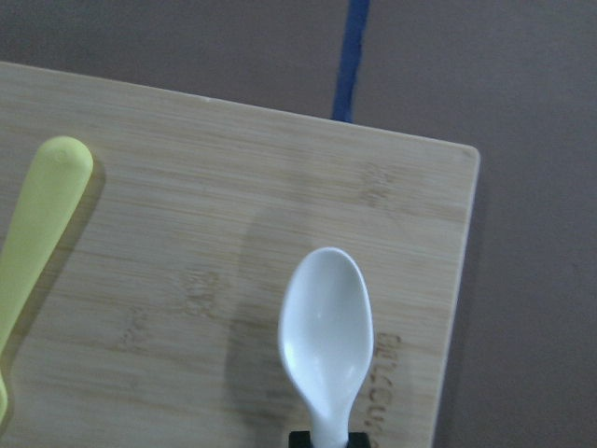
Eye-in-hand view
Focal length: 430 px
How much distance separates the camera from point (330,268)?
Roughly 16.0 cm from the viewpoint.
how far between point (145,174) and point (22,273)
Around 6.1 cm.
How long would a straight line from point (80,72) to point (408,75) be?
roughly 15.1 cm
Is point (80,72) nearer to the camera than point (22,273), or the other way round?
Point (22,273).
What's the camera's distance to point (145,174)?
Point (145,174) sits about 17.9 cm away.
Check if point (62,396) is closer to camera than point (408,75). Yes or no?
Yes
How far are point (330,268) and point (62,396) from each other?
approx 11.9 cm
